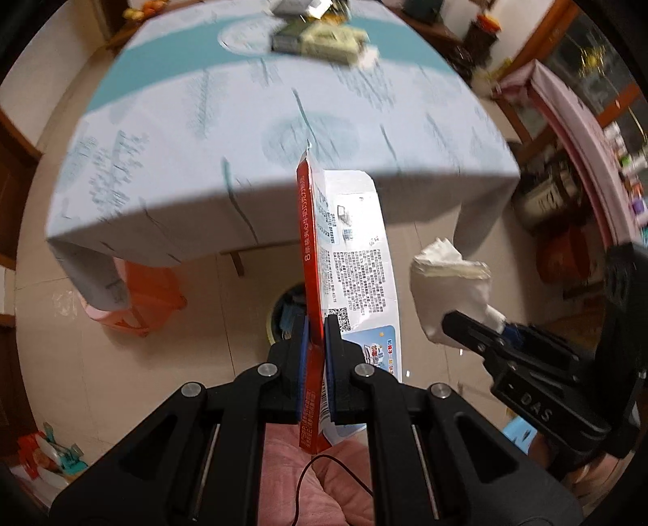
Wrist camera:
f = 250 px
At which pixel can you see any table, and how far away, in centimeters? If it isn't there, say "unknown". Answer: 283,132, 23.3 centimetres
